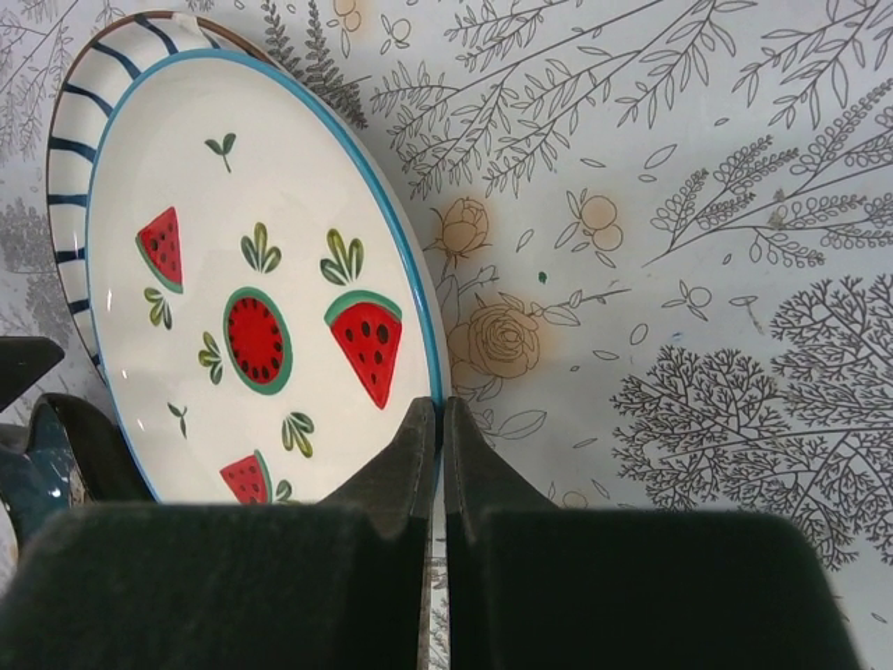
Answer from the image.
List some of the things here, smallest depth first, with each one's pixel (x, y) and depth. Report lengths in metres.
1. blue striped white plate: [98, 78], 0.224 m
2. dark glazed ceramic mug: [39, 482], 0.361 m

